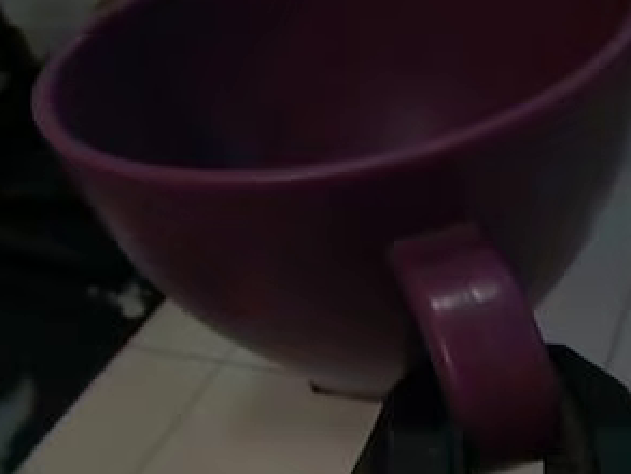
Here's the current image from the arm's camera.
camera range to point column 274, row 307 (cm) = 10.8
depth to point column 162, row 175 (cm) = 10.0
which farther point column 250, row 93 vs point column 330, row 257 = point column 250, row 93
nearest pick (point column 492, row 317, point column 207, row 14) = point column 492, row 317
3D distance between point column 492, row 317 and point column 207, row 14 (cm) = 10.5
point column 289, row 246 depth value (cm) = 9.8
